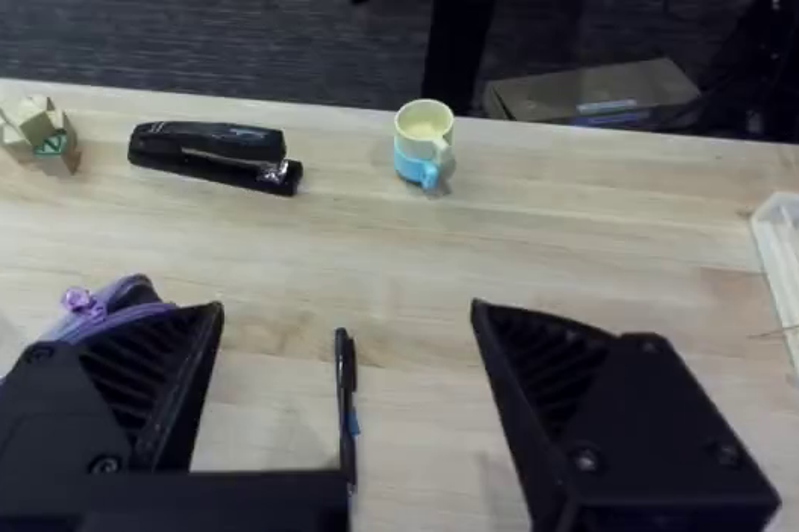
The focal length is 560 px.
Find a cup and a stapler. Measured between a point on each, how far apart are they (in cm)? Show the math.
Cup: pixel (425, 143), depth ≈ 51.5 cm
Stapler: pixel (216, 156), depth ≈ 55.8 cm
Difference in the image plane ≈ 20.4 cm
Depth difference = 55.8 - 51.5 = 4.3 cm
Distance = √(difference in the image plane² + depth difference²) = √(20.4² + 4.3²) = 20.8 cm
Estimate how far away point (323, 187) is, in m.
0.57
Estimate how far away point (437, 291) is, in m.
0.50
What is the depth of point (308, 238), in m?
0.54
